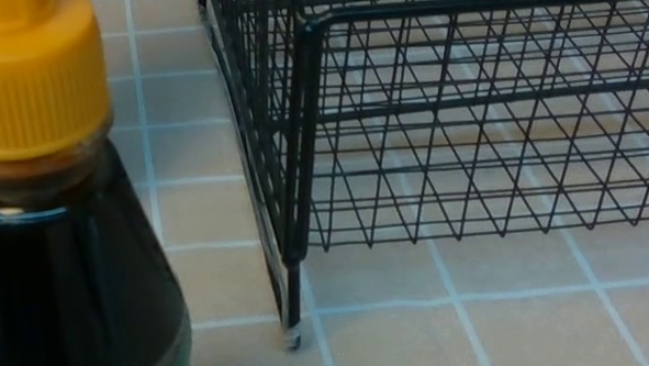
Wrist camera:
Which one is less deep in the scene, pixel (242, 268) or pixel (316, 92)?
pixel (316, 92)

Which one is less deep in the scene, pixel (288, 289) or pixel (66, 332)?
pixel (66, 332)

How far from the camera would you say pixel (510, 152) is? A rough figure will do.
422 mm

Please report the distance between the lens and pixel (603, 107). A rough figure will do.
454 mm

